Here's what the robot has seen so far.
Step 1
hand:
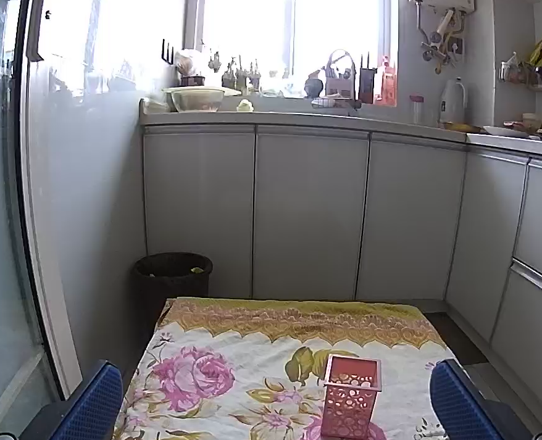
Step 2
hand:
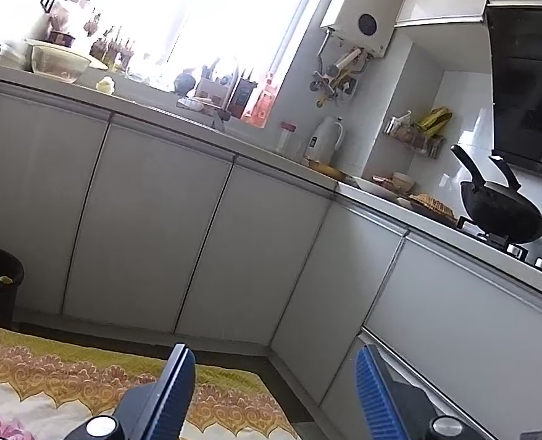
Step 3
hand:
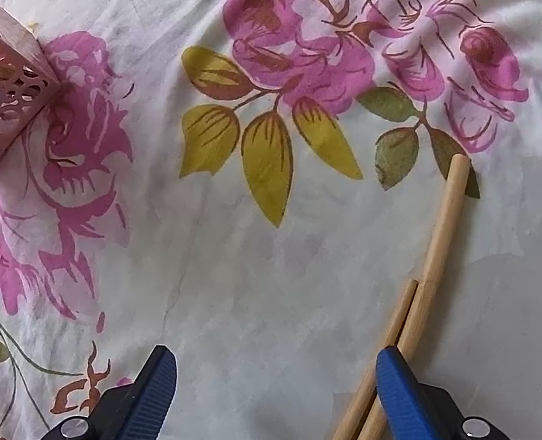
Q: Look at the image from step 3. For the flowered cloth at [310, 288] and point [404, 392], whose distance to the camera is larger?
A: flowered cloth at [310, 288]
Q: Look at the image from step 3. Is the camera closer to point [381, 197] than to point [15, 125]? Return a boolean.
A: True
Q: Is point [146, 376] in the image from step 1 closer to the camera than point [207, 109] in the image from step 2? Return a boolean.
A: True
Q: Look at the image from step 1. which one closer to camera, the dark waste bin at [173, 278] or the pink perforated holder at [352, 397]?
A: pink perforated holder
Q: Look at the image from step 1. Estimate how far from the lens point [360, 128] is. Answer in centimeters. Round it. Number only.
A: 131
